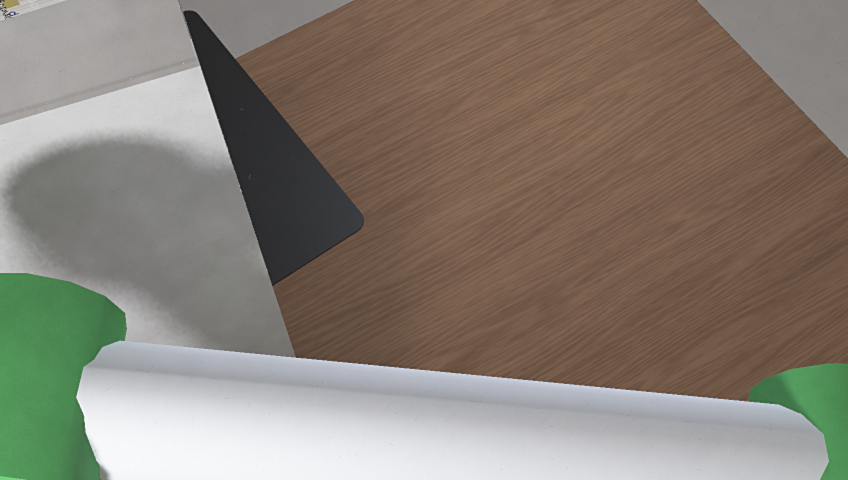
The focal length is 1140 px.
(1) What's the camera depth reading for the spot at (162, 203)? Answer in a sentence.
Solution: From the lens, the spot at (162, 203) is about 81.9 cm away.
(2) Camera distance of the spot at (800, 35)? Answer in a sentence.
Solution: The camera sees the spot at (800, 35) at a depth of 233.0 cm.
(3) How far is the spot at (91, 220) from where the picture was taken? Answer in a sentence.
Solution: The z-distance from the camera to the spot at (91, 220) is 80.6 cm.
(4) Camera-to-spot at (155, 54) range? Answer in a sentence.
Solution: From the lens, the spot at (155, 54) is about 71.3 cm away.
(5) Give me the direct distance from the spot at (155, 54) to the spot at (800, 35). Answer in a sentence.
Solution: A straight line from the spot at (155, 54) to the spot at (800, 35) would be 189.4 cm long.
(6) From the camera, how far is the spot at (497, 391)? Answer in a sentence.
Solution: In this image, the depth of the spot at (497, 391) is roughly 69.8 cm.
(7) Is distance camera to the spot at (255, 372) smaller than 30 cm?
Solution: Nope
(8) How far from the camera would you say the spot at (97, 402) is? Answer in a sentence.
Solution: The spot at (97, 402) lies at roughly 62.4 cm from the camera.
